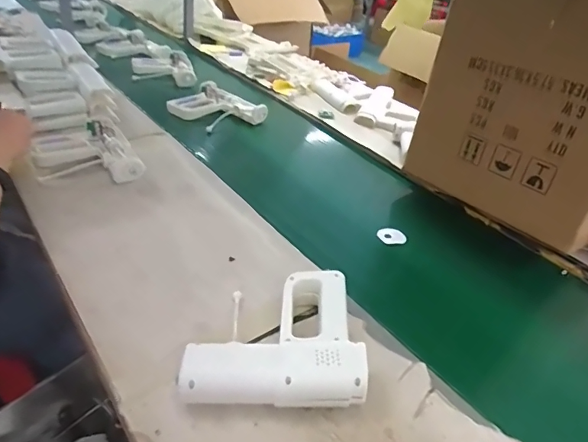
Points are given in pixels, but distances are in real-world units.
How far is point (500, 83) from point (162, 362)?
708 mm

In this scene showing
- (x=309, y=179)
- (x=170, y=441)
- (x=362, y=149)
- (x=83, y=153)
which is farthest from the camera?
(x=309, y=179)

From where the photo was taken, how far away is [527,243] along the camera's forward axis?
86.9 centimetres

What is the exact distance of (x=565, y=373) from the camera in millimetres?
830

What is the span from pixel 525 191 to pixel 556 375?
0.35 meters

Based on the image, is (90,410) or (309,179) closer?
(90,410)

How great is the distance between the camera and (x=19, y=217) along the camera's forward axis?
3.356 feet

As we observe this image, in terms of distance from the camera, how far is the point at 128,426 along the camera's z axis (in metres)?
0.50

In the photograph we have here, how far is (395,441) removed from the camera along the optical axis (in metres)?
0.50

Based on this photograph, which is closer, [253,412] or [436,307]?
[253,412]

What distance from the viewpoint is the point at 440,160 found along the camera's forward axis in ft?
2.98

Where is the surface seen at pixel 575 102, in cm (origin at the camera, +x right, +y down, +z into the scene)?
(44.1, -18.5, 70.9)

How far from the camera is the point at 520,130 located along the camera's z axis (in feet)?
2.56

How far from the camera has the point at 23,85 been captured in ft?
3.72

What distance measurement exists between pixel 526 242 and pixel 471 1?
0.45 m

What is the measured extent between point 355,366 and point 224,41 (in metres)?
1.78

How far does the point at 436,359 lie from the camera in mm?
833

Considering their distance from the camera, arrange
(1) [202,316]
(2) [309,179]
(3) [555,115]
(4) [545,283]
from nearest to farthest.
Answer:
(1) [202,316] < (3) [555,115] < (4) [545,283] < (2) [309,179]

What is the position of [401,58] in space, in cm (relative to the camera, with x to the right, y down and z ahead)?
(45.6, -68.7, 191.8)

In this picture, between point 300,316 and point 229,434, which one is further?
point 300,316

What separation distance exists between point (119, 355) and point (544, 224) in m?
0.70

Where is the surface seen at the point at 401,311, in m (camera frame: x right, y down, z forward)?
(0.198, 0.166, 0.826)

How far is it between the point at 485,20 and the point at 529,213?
0.34 meters
